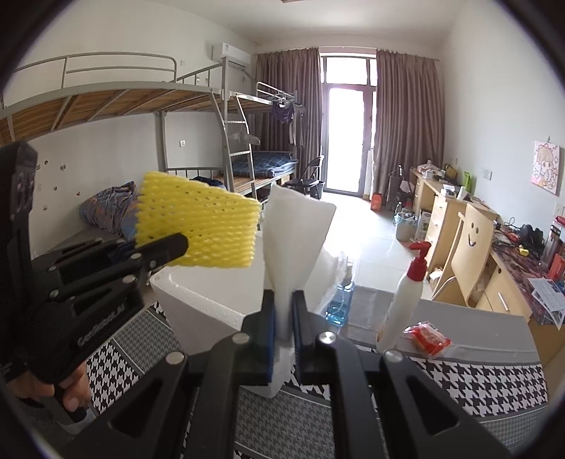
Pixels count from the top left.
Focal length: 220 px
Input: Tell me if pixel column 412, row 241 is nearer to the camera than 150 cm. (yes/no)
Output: no
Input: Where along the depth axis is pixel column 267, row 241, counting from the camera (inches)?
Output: around 5.6 in
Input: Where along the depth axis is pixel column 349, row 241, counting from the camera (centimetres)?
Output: around 224.3 cm
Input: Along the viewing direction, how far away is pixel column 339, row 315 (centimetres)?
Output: around 36.5 cm
